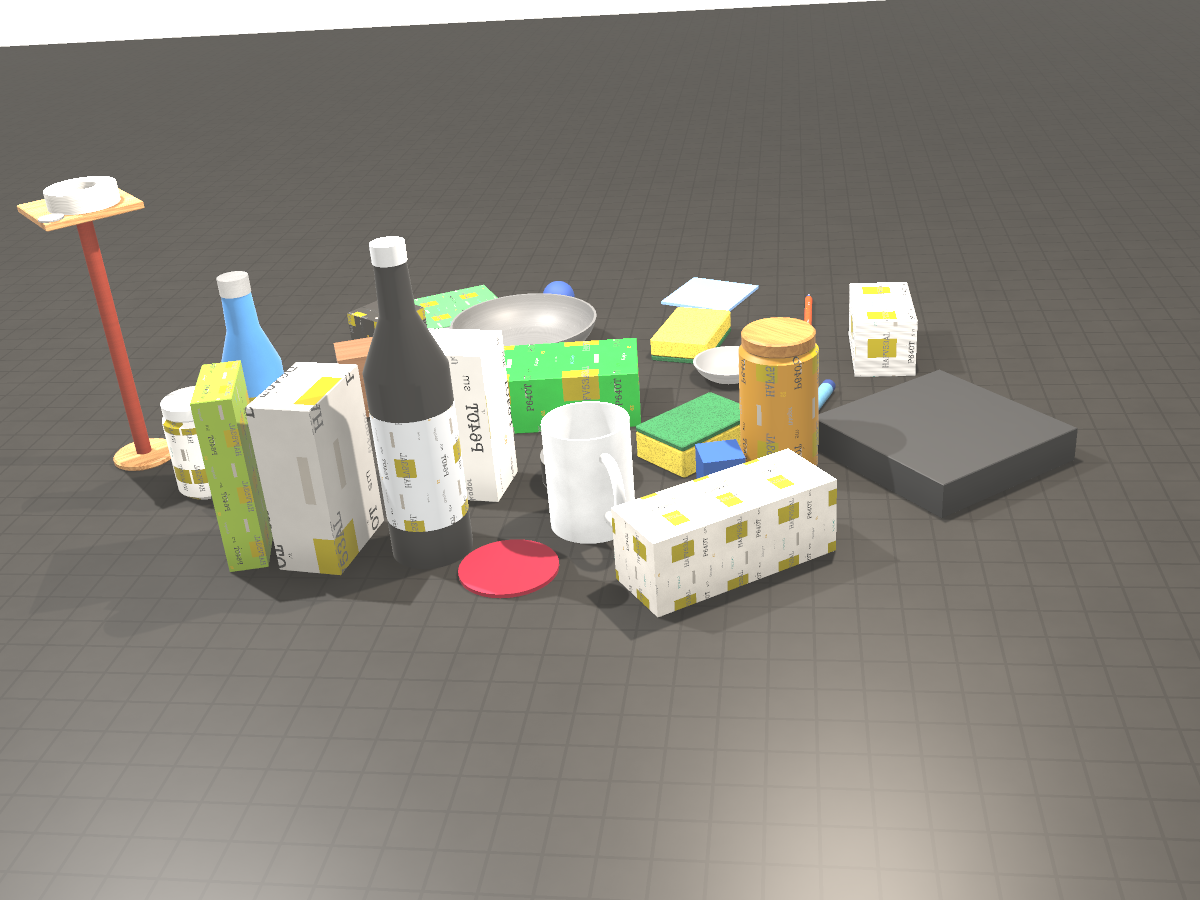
Question: whats closer to the camera pixel (1189, 393) or pixel (547, 290)
Answer: Pixel (1189, 393)

Question: The bowl seen at (531, 318) closer than the box seen at (724, 530)?
Answer: No

Question: Tell me how far into the scene pixel (451, 552) sits, measured from the camera.
Answer: 4ft

Question: If you measured straight from pixel (1100, 250) to the bowl seen at (531, 318) with a ruler, what would you get?
Answer: 3ft

Question: depth from camera for pixel (1100, 250)
Answer: 6ft

